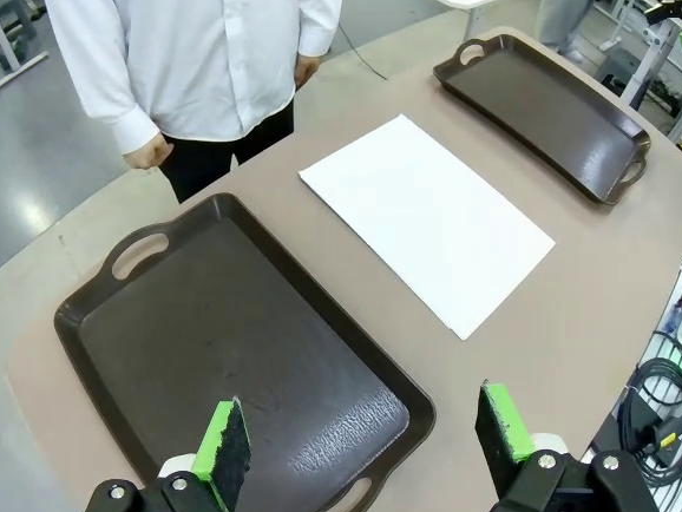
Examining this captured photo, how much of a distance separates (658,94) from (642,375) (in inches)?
107.98

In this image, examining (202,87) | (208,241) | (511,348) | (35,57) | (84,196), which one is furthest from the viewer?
(35,57)

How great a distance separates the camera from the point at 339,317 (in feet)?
1.529

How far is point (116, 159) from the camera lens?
67.11 inches

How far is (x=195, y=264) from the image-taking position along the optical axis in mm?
508

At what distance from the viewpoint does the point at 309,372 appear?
45.2 cm

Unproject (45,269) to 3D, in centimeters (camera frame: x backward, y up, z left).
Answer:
(-141.9, -4.7, 117.8)

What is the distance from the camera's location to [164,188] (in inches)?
64.86

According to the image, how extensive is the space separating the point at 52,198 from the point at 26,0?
219.6cm

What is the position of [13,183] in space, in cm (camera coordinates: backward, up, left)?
(-162.1, 36.4, 158.7)

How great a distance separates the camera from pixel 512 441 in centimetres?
9.9

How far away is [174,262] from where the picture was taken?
1.666 feet

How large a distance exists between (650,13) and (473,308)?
51.3cm

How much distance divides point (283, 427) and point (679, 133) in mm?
2233

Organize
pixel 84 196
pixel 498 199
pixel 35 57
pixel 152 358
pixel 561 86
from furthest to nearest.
pixel 35 57 → pixel 84 196 → pixel 561 86 → pixel 498 199 → pixel 152 358

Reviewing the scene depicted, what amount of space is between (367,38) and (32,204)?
1972mm

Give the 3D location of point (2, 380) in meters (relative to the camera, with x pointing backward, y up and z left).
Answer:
(-1.178, -0.453, 1.254)

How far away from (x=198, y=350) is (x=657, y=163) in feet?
2.876

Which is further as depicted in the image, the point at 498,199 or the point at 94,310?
the point at 498,199

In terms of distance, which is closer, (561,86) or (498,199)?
(498,199)

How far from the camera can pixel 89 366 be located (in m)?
0.432

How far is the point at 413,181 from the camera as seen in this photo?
1.959 feet

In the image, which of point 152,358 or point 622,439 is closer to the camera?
point 152,358
